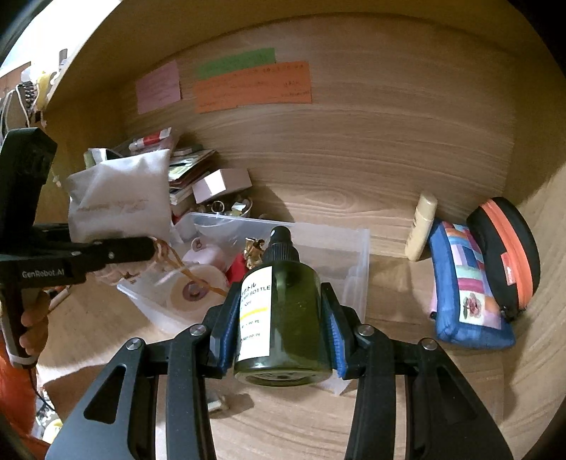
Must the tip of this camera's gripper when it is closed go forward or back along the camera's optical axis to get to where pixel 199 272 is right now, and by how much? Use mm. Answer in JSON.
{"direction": "forward", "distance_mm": 91}

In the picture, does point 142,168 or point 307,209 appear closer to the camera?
point 142,168

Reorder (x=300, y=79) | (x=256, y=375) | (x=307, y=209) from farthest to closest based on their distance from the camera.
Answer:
(x=307, y=209)
(x=300, y=79)
(x=256, y=375)

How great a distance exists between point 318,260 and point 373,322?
0.108 m

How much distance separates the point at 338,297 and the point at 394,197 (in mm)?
172

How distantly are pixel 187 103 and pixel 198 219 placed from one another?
0.223 m

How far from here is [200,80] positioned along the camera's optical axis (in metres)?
0.288

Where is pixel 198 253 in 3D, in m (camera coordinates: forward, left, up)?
(0.275, 0.108, -0.025)

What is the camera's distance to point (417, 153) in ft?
0.796

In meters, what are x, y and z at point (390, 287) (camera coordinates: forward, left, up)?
(0.261, -0.148, -0.071)

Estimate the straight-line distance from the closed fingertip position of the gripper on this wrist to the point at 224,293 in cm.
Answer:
8.8

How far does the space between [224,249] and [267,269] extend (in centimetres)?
25.7

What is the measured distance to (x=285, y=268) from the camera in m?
0.099

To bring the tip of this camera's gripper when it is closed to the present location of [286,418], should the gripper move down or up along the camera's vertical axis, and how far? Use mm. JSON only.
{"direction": "down", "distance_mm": 132}

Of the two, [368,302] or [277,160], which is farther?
[277,160]

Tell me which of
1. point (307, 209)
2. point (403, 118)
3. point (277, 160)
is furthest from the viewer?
point (307, 209)

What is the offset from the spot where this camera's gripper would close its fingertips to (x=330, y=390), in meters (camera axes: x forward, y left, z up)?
(0.038, -0.048, -0.113)

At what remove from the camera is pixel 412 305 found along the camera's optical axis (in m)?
0.231

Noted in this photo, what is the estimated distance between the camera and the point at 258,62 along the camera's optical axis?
0.806ft

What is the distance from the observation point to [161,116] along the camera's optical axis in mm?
355

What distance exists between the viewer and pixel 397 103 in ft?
0.712

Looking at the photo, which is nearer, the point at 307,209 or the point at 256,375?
the point at 256,375

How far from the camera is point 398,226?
0.317 meters

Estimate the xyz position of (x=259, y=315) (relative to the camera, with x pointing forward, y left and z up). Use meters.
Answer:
(0.082, 0.008, -0.032)

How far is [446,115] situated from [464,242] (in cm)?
16.9

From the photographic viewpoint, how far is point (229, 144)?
1.146 ft

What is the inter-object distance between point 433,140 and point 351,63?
149 mm
